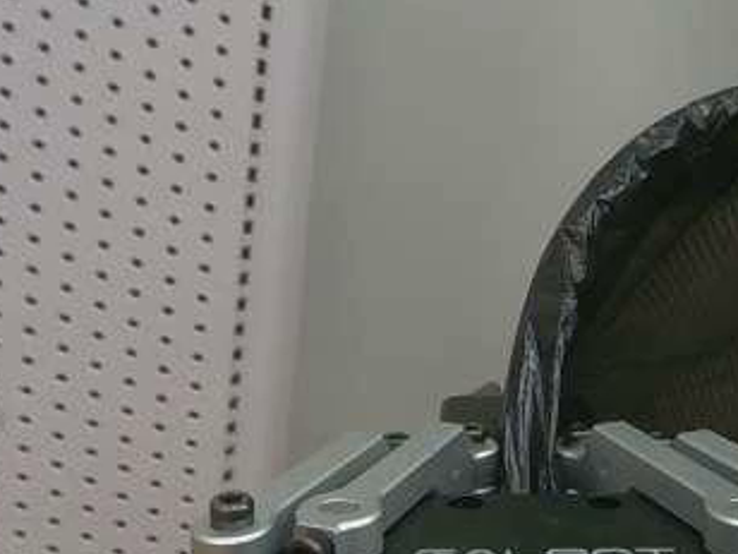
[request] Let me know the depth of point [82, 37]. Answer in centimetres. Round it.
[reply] 48 cm
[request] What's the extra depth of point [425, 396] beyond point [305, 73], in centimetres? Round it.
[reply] 59 cm
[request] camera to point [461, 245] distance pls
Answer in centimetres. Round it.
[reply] 105 cm
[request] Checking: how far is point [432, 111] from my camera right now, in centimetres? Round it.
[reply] 101 cm
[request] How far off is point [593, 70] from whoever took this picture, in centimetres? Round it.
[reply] 100 cm
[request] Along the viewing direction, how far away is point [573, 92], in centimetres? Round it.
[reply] 101 cm
